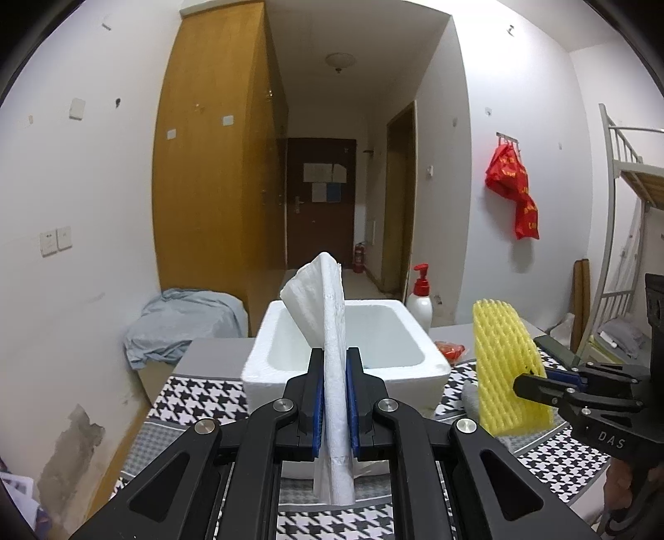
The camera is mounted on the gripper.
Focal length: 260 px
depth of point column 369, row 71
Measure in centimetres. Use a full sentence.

The estimated depth of point column 369, row 71 from the camera is 198.7 cm.

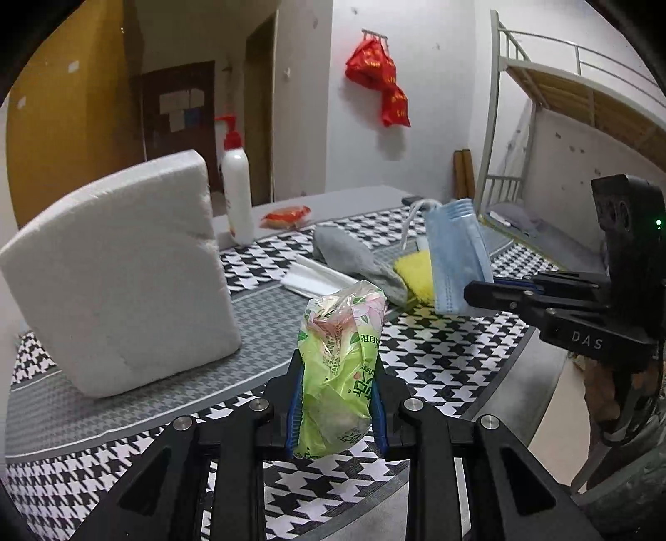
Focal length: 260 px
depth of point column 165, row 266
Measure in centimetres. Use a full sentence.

The estimated depth of point column 165, row 266 from the camera is 13.7 cm.

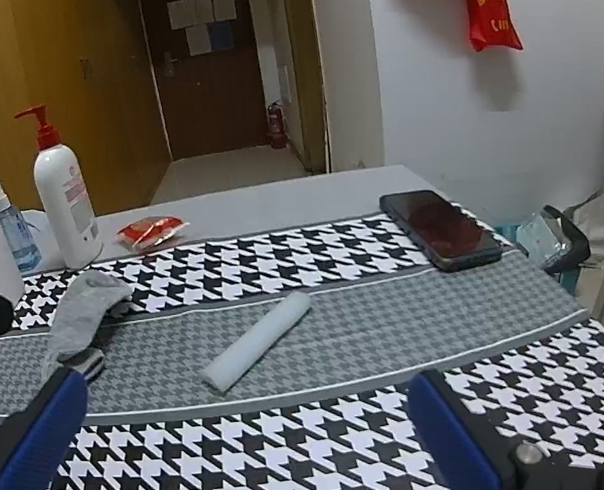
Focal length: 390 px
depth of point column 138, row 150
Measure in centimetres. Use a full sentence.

The estimated depth of point column 138, row 150 from the camera is 258.8 cm.

